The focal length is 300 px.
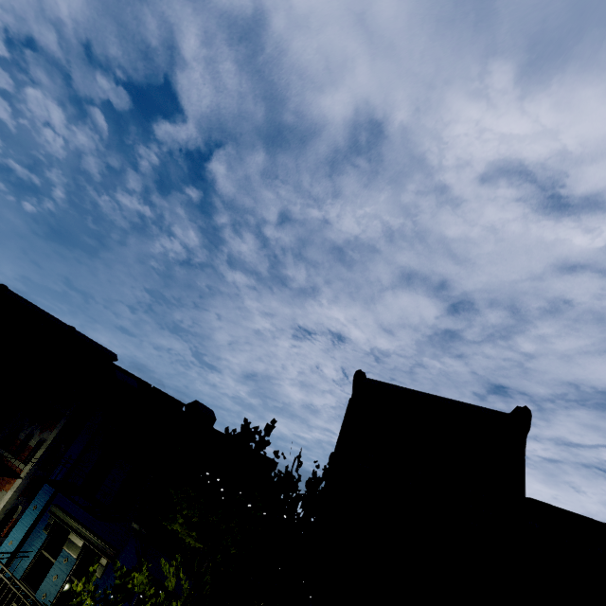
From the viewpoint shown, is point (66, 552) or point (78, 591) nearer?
point (78, 591)

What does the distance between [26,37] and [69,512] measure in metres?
119

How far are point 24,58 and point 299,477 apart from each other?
123719 mm

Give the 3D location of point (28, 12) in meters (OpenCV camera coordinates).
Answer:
(-68.36, -72.37, 75.56)

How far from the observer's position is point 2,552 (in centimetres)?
1010

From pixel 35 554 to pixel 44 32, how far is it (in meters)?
120

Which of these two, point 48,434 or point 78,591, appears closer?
point 78,591

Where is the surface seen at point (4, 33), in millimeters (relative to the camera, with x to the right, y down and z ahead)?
(-74130, -66846, 75188)

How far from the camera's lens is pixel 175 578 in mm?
7074

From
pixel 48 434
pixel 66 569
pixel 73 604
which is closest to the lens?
pixel 73 604

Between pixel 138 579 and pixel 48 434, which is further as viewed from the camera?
pixel 48 434

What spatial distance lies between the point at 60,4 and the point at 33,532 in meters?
120

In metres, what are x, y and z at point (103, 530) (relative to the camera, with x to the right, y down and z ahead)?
(-7.01, 8.01, 10.66)

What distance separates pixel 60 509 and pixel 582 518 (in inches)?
653

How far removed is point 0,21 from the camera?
242 feet

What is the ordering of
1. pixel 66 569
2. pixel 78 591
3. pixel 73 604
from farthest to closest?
pixel 66 569
pixel 78 591
pixel 73 604

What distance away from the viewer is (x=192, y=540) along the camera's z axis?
620cm

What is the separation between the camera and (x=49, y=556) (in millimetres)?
10742

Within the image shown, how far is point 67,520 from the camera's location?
434 inches

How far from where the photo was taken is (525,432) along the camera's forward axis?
8.80 meters

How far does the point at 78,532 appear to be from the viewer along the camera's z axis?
1069 cm

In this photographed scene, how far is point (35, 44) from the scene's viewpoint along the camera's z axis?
79.6m

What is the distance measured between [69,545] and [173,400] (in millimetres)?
9492
